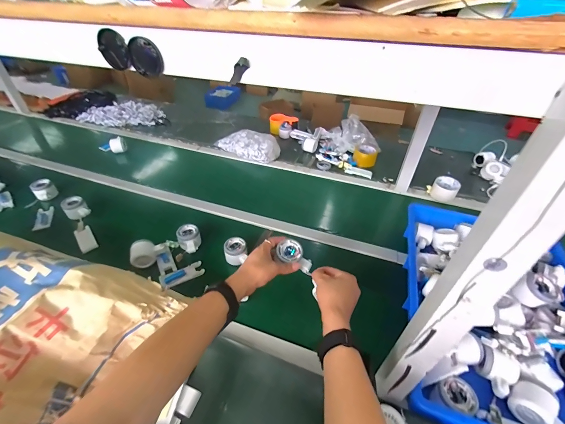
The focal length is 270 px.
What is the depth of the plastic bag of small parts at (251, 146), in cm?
116.9
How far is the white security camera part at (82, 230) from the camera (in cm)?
81.1
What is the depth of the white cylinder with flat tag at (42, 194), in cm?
88.6
